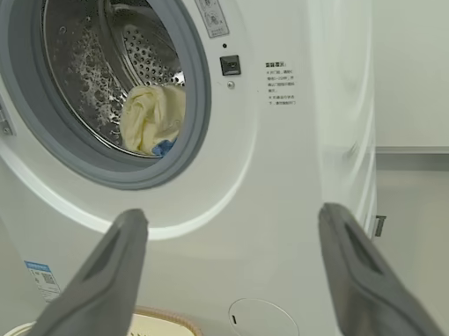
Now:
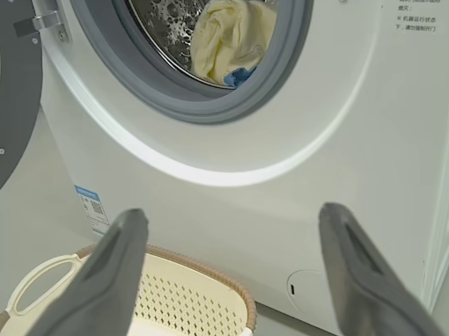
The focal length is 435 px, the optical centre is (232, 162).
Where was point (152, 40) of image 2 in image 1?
[85, 124]
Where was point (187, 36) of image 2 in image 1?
[115, 116]
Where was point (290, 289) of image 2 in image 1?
[232, 319]
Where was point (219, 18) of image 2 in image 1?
[141, 102]
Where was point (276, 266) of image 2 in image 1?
[216, 301]
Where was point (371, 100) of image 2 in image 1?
[263, 156]
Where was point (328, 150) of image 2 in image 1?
[240, 197]
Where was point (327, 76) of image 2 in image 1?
[230, 141]
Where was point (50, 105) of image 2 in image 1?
out of view
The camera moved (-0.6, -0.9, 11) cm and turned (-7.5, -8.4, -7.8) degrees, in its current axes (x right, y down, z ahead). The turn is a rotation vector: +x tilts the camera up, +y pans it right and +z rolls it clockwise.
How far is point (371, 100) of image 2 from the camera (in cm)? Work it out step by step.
Match in image 1: (263, 156)
Lens distortion: small
Corrected for the turn = (263, 156) rotated by (7.5, 8.4, 7.8) degrees = (333, 107)
Shift in x = 333 − 371 = -38 px
Pixels from centre = 333 − 232 = 101 px
Depth = (focal length × move right − pixels from centre × move ahead) ÷ shift = (435 × (-0.6) − 101 × 11) ÷ (-38) = (-261 − 1111) ÷ (-38) = -1372 ÷ (-38) = 36.1 cm
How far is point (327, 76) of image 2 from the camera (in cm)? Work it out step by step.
Match in image 1: (230, 141)
Lens distortion: small
Corrected for the turn = (230, 141) rotated by (7.5, 8.4, 7.8) degrees = (301, 87)
Shift in x = 301 − 327 = -26 px
Pixels from centre = 301 − 232 = 69 px
Depth = (focal length × move right − pixels from centre × move ahead) ÷ shift = (435 × (-0.6) − 69 × 11) ÷ (-26) = (-261 − 759) ÷ (-26) = -1020 ÷ (-26) = 39.2 cm
